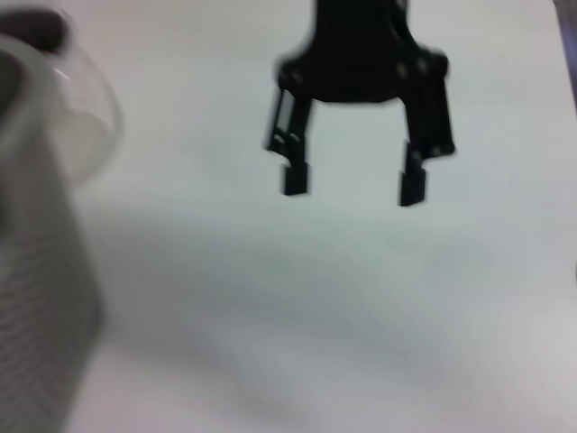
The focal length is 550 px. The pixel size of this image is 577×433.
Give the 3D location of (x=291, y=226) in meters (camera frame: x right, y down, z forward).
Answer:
(0.007, 0.006, 0.442)

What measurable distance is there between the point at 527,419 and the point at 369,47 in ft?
0.83

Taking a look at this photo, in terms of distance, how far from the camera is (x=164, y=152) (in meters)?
0.50

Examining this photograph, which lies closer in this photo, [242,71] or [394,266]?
[394,266]

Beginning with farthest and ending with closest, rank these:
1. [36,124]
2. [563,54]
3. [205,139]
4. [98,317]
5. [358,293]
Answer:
[563,54]
[205,139]
[358,293]
[98,317]
[36,124]

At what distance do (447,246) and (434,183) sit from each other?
2.67 inches

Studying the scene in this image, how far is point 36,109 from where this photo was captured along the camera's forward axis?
23.8 centimetres

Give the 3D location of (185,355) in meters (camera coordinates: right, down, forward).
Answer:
(-0.065, 0.091, 0.367)

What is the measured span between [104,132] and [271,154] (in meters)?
0.15

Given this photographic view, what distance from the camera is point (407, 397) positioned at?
0.35 meters

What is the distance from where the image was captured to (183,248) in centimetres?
42.5

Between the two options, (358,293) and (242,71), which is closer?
(358,293)

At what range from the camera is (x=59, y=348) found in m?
0.29

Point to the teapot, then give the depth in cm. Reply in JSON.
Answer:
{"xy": [86, 117], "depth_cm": 51.6}

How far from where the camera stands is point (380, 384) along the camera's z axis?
1.176 feet

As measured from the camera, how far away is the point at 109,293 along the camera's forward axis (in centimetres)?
39.6

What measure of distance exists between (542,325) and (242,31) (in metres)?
0.44

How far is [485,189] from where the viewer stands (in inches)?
18.61
